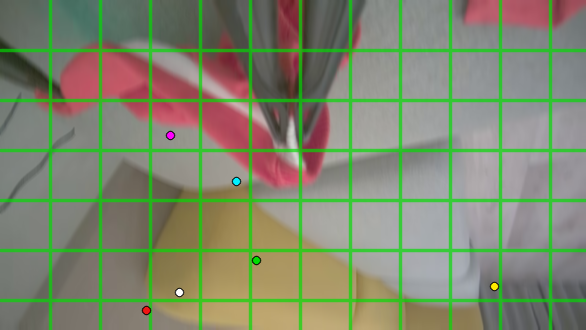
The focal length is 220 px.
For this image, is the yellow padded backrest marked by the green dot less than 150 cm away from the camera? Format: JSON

{"estimate": true}

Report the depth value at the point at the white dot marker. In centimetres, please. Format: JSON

{"estimate_cm": 59.4}

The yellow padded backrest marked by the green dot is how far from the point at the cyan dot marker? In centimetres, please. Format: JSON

{"estimate_cm": 34.7}

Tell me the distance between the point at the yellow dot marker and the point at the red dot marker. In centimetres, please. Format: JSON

{"estimate_cm": 335.2}

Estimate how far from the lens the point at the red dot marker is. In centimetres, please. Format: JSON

{"estimate_cm": 72.1}

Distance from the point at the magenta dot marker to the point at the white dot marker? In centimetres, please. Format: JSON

{"estimate_cm": 45.4}

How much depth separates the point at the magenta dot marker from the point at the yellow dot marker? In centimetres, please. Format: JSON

{"estimate_cm": 196.6}

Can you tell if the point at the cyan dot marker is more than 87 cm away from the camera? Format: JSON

{"estimate": false}

